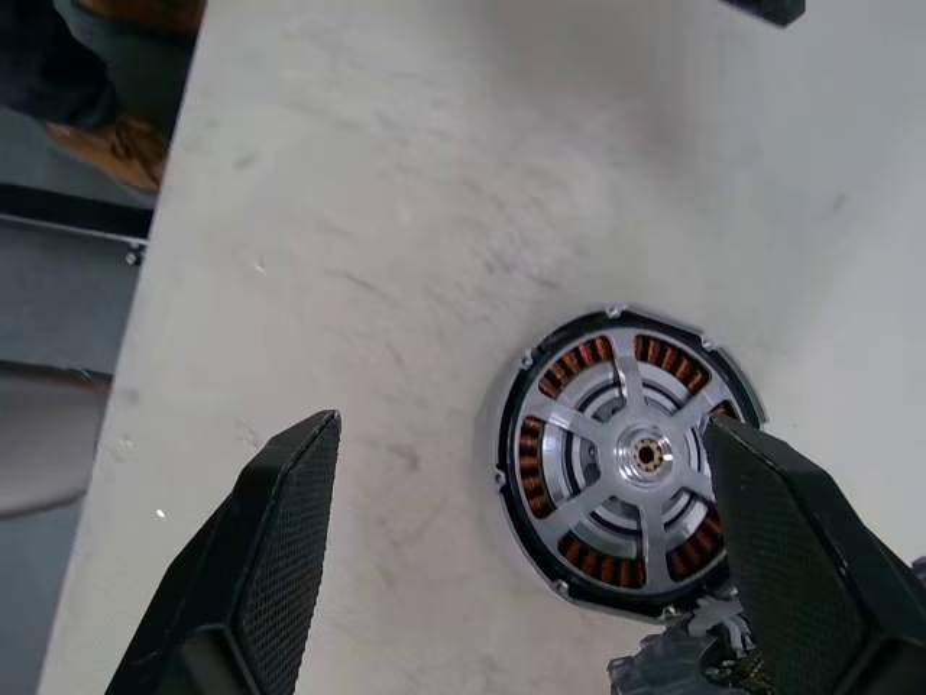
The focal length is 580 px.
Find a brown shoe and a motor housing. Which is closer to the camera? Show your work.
Brown shoe: at (125, 145), depth ~ 81.4 cm
Motor housing: at (572, 358), depth ~ 17.1 cm
Depths: 17.1 < 81.4
Answer: motor housing
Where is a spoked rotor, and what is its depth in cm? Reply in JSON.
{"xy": [635, 452], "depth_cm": 16.5}
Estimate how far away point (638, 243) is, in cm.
23.0
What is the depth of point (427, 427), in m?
0.19
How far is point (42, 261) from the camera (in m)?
0.79
